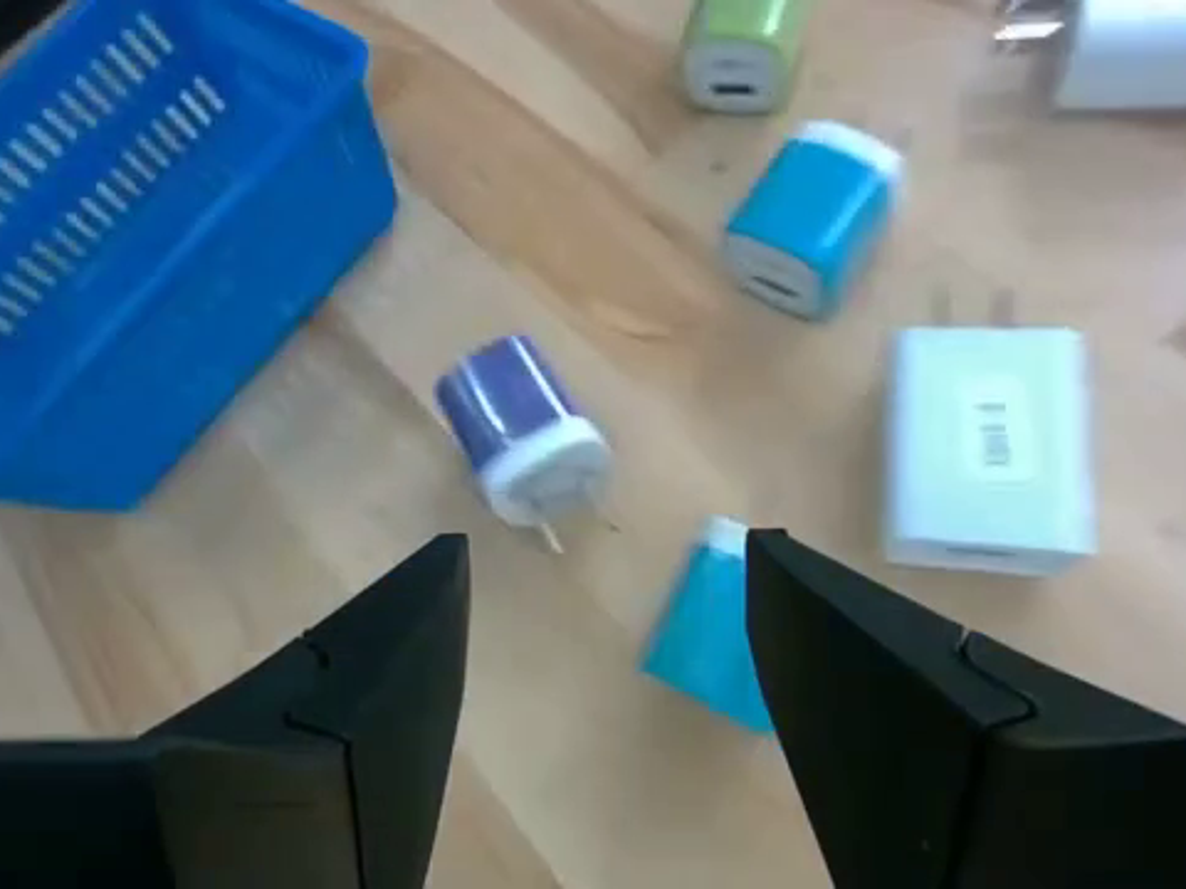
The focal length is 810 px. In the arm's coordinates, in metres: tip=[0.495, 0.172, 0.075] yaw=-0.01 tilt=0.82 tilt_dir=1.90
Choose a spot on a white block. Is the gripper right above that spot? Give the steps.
White block: pixel (989, 445)
Going straight down, the gripper lands at: (693, 637)
Gap right in the picture: about 0.060 m
Gap up in the picture: about 0.036 m
Picture right, in the arm's axes = (cos(yaw), sin(yaw)) = (cos(-0.01), sin(-0.01)) = (1.000, -0.010)
Picture up, in the arm's axes = (-sin(yaw), cos(yaw)) = (0.010, 1.000)
Move = gap right * picture right + gap up * picture up = 0.060 * (1.000, -0.010) + 0.036 * (0.010, 1.000) = (0.060, 0.035) m
Target = tip + move = (0.495, 0.172) + (0.060, 0.035) = (0.555, 0.207) m
Length of the move = sqrt(0.060^2 + 0.035^2) = 0.069 m
Lined up (within 0.02 m)? 0.069 >= 0.02, so no
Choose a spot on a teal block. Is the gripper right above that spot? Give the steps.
Teal block: pixel (811, 211)
Going straight down, the gripper lands at: (693, 637)
Gap right in the picture: about 0.033 m
Gap up in the picture: about 0.093 m
Picture right, in the arm's axes = (cos(yaw), sin(yaw)) = (cos(-0.01), sin(-0.01)) = (1.000, -0.010)
Picture up, in the arm's axes = (-sin(yaw), cos(yaw)) = (0.010, 1.000)
Move = gap right * picture right + gap up * picture up = 0.033 * (1.000, -0.010) + 0.093 * (0.010, 1.000) = (0.034, 0.093) m
Target = tip + move = (0.495, 0.172) + (0.034, 0.093) = (0.529, 0.265) m
Length of the move = sqrt(0.034^2 + 0.093^2) = 0.099 m
Lined up (within 0.02 m)? 0.099 >= 0.02, so no
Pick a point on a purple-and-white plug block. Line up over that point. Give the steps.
Purple-and-white plug block: pixel (520, 433)
Going straight down, the gripper lands at: (693, 637)
Gap right in the picture: about -0.033 m
Gap up in the picture: about 0.047 m
Picture right, in the arm's axes = (cos(yaw), sin(yaw)) = (cos(-0.01), sin(-0.01)) = (1.000, -0.010)
Picture up, in the arm's axes = (-sin(yaw), cos(yaw)) = (0.010, 1.000)
Move = gap right * picture right + gap up * picture up = -0.033 * (1.000, -0.010) + 0.047 * (0.010, 1.000) = (-0.033, 0.047) m
Target = tip + move = (0.495, 0.172) + (-0.033, 0.047) = (0.462, 0.219) m
Length of the move = sqrt((-0.033)^2 + 0.047^2) = 0.057 m
Lined up to begin with (within 0.02 m)? 0.057 >= 0.02, so no
